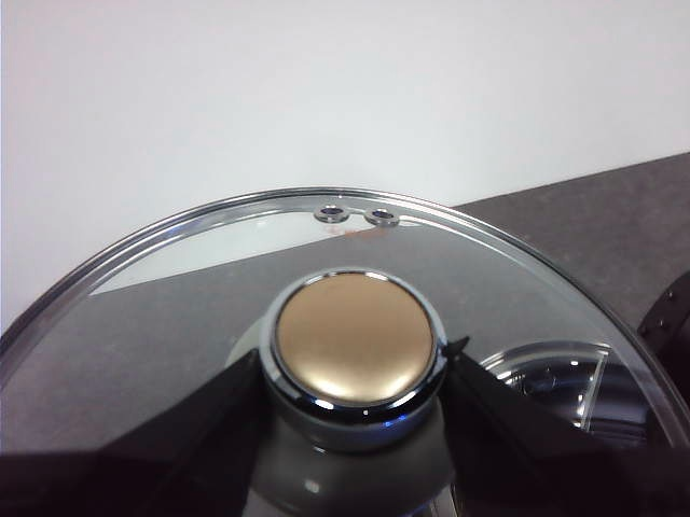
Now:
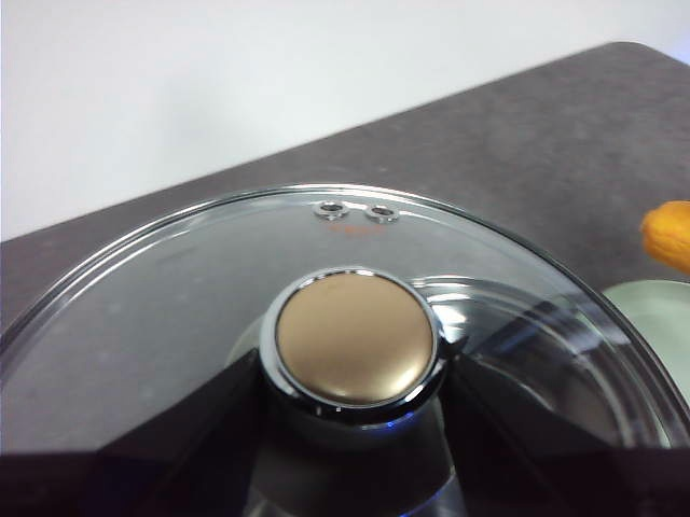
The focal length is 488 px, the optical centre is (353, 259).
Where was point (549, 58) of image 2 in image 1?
out of view
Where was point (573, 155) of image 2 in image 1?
out of view
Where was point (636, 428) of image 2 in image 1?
out of view
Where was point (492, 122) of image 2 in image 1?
[645, 201]
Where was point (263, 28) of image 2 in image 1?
[430, 107]
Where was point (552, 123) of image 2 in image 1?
out of view
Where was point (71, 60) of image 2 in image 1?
[275, 128]
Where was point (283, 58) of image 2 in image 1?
[443, 133]
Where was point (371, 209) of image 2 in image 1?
moved
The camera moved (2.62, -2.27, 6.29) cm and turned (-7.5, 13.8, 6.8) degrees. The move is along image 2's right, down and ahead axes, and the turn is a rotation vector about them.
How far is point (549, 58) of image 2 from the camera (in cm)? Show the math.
In image 1: out of view, so can't triangulate
Depth by eye ≈ 93.9 cm
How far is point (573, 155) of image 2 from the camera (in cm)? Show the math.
In image 1: out of view, so can't triangulate
Depth by eye ≈ 73.6 cm
